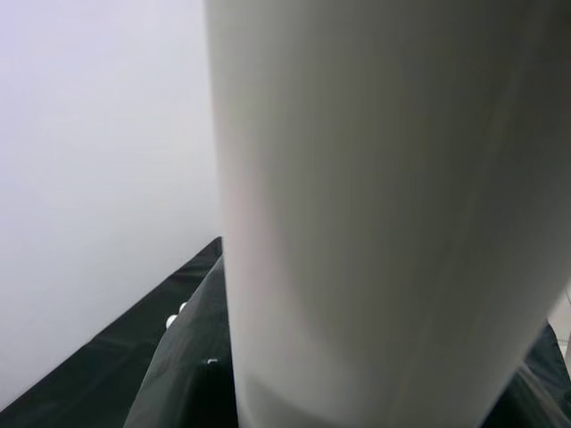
Query: Report the depth value at the point at (211, 326). No need to be exact. Tell me briefly.
Result: The depth is 7 cm.
Query: So how far away from us is the point at (240, 259) in this picture? No need to be exact. Tell me briefly.
Result: Estimated at 6 cm.
Query: From where this photo was taken, how far away is the point at (511, 339)? No need to be exact. Tell me briefly.
Result: Its depth is about 6 cm.
Query: Let me know the depth of the point at (428, 236). No need to be exact. Tell me briefly.
Result: That's 5 cm.
